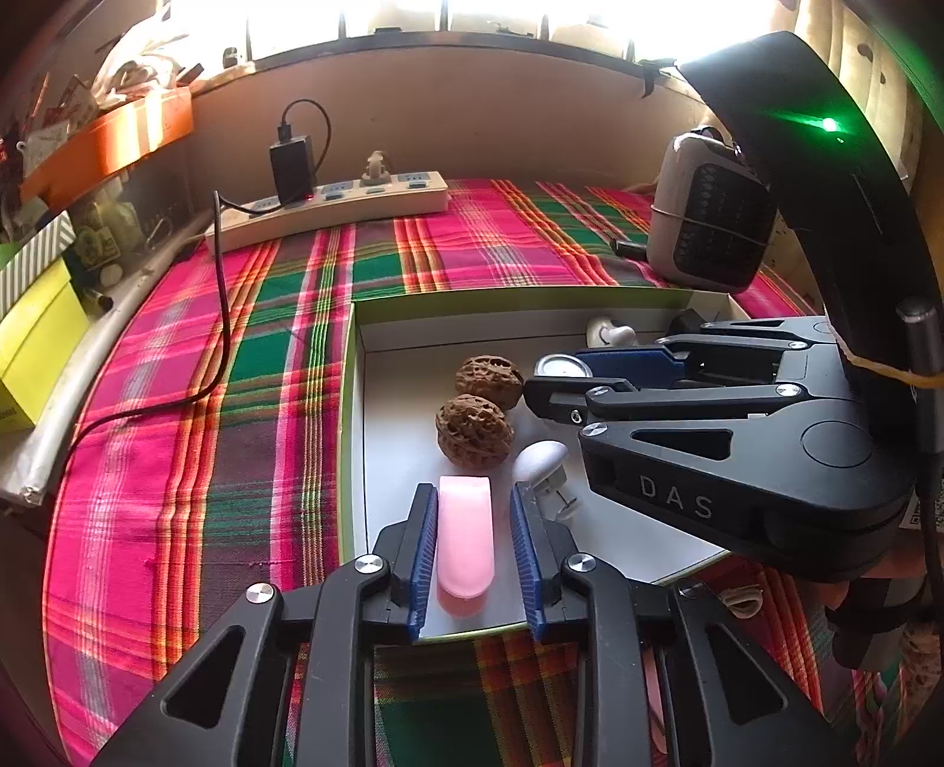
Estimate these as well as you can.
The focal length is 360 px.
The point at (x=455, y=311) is 25 mm above the work surface.
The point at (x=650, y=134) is 98 mm above the work surface.
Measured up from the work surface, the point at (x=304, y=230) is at 0 mm.
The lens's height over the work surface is 135 mm.
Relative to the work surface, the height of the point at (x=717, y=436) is 81 mm.
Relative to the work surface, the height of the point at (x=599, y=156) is 39 mm.
